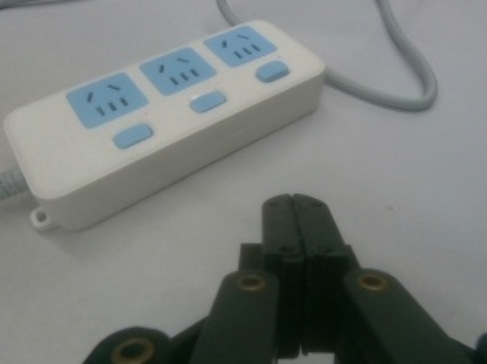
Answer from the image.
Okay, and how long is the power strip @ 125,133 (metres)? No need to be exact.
0.16 m
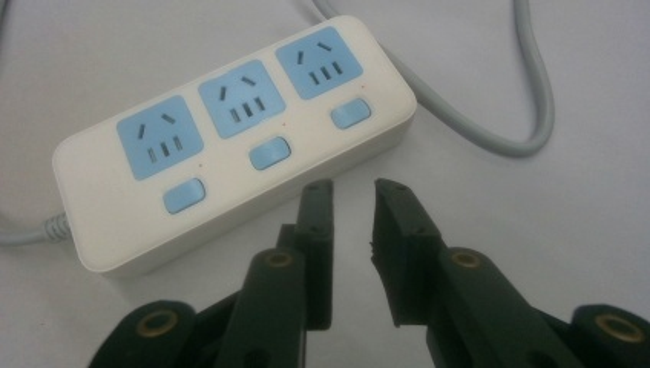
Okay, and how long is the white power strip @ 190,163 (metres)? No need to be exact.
0.16 m
